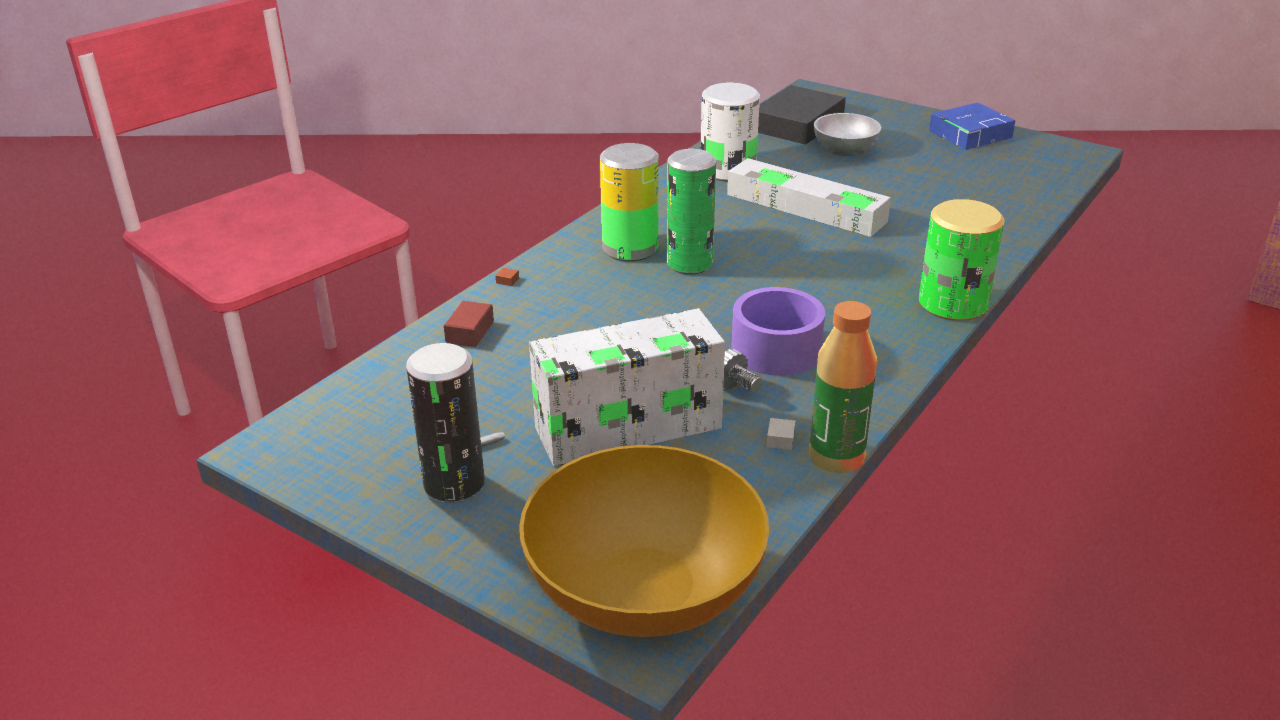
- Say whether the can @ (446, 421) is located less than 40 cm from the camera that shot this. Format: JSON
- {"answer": false}
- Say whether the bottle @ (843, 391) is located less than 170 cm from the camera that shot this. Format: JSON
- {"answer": true}
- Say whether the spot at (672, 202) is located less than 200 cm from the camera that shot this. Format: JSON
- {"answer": true}
